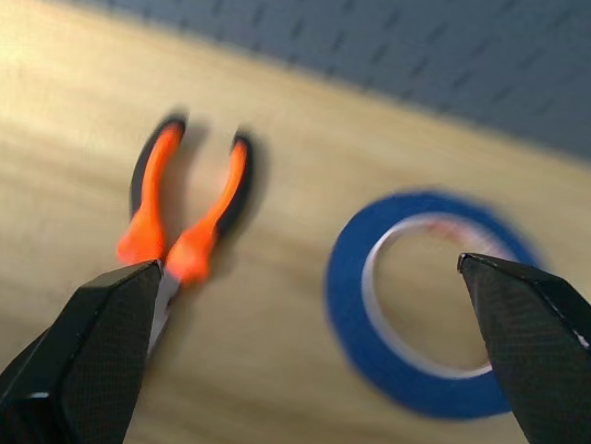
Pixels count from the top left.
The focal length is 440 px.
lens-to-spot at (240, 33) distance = 25.5cm
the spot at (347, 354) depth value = 19.8cm
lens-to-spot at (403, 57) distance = 24.7cm
